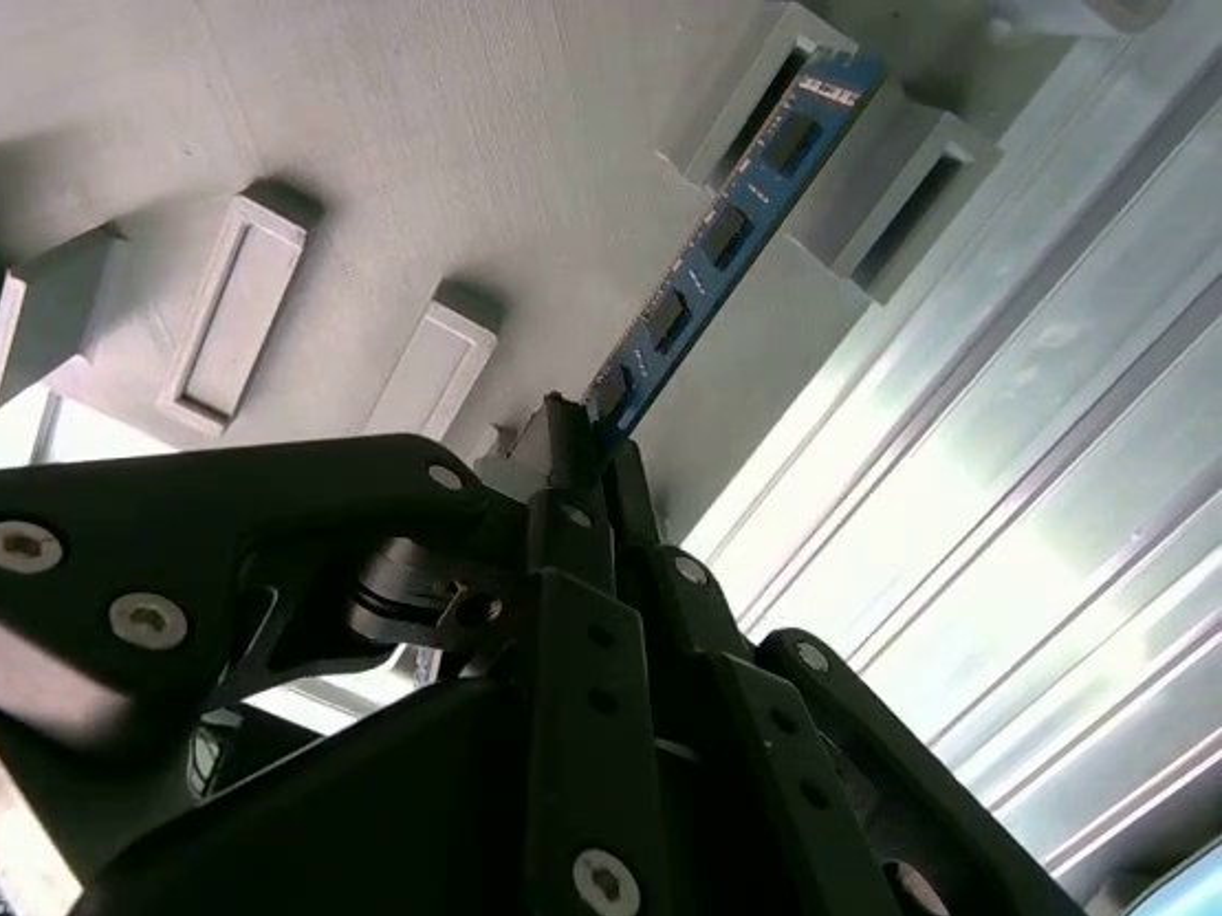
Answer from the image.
will need to grip the grey plastic holder block at (260, 243), how wide is it
Use mm. No need to be exact. Write numbers in words.
Seventeen millimetres
How far is the grey plastic holder block at (260, 243) from where the picture was taken in mm? No need to be exact. Write numbers in words.
One hundred ninety millimetres
The grey plastic holder block at (260, 243) — real length in mm? No need to be exact. Write numbers in words.
Sixty millimetres
